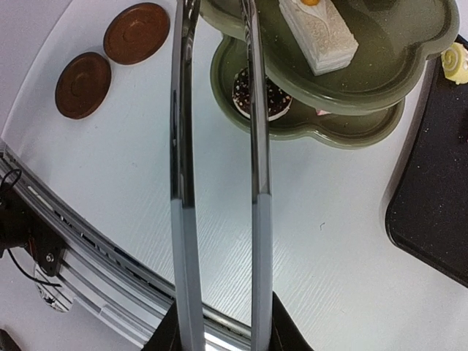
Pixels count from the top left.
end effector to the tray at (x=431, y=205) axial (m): 0.150
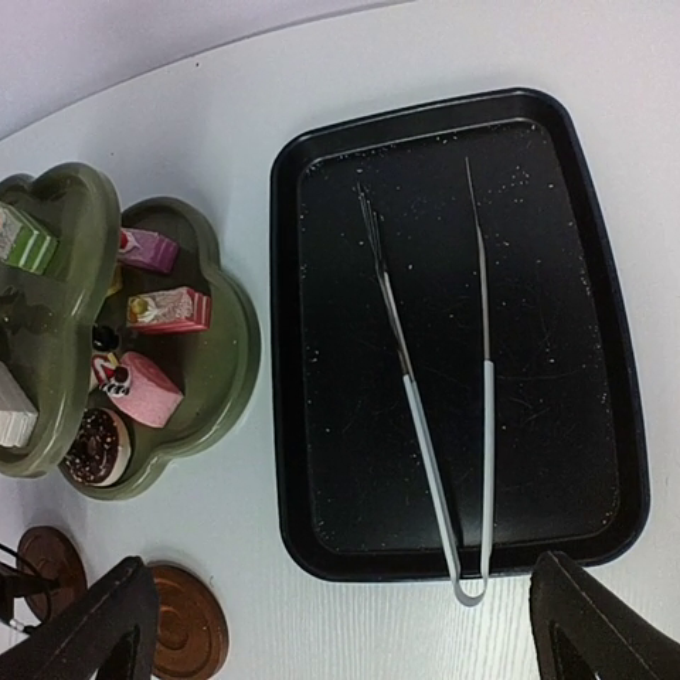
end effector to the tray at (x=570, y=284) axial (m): 0.234
